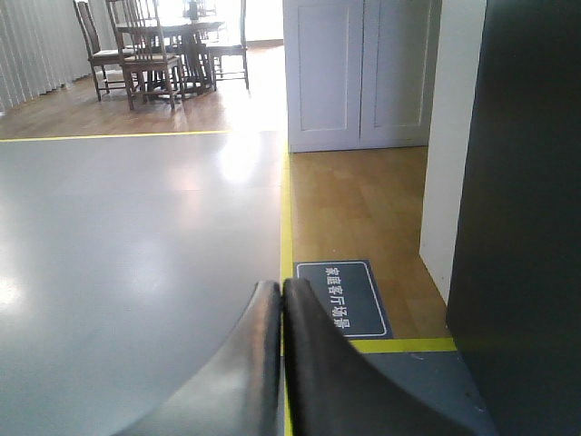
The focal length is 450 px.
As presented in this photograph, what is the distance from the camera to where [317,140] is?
9.491ft

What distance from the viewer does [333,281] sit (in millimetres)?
1639

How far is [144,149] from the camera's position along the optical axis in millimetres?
3206

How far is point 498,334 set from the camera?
101.4cm

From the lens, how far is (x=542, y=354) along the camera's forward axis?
83.8cm

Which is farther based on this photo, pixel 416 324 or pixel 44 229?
pixel 44 229

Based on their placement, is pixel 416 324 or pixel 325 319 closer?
pixel 325 319

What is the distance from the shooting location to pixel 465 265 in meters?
1.195

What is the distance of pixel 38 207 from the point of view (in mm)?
2408

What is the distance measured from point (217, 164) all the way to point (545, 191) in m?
2.194

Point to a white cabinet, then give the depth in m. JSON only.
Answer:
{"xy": [359, 73], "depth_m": 2.715}

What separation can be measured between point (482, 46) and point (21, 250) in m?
1.972

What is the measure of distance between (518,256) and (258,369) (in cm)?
96.4

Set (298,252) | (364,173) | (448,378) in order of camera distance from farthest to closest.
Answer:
(364,173) → (298,252) → (448,378)

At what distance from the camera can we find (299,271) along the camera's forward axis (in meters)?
1.709

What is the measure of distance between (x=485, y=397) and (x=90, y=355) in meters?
1.125

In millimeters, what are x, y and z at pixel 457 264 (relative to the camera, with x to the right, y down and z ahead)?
(490, 187, 1250)

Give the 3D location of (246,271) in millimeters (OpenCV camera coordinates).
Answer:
(-134, 285, 1733)
